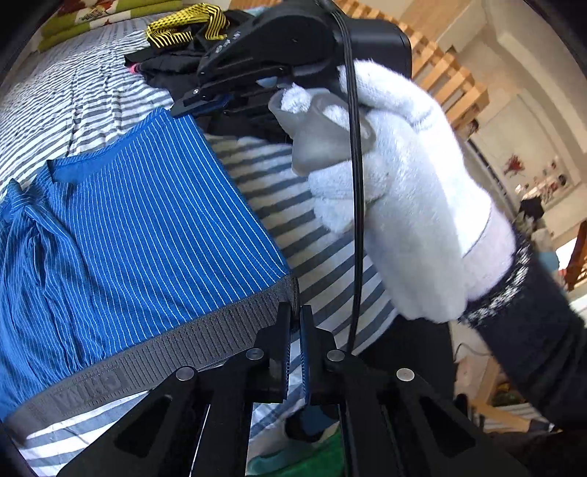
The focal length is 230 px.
**From where this photo was taken, how far away is the spot at [215, 123]? [inches]**
9.9 inches

**Quick one: depth of the spot at [257, 426]? [inches]**
5.6 inches

**From this vantage point, how far off is the spot at [258, 129]? [inches]**
10.6 inches

**Next: the spot at [288, 159] or the spot at [398, 337], which is closer to the camera?**
The spot at [398, 337]

**From this vantage point, how far off is the spot at [371, 353]? [inches]**
8.4 inches

